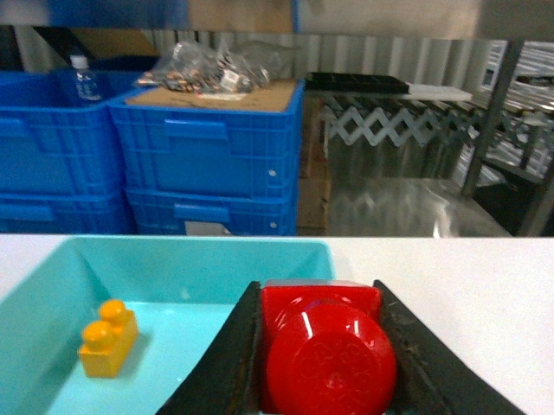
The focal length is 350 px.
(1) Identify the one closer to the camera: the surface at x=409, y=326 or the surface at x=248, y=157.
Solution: The surface at x=409, y=326 is the nearer one.
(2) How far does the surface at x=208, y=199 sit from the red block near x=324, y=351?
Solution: Looks like 597 mm.
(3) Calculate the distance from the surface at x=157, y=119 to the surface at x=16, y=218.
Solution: They're about 326 mm apart.
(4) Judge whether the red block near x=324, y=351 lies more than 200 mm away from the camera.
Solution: no
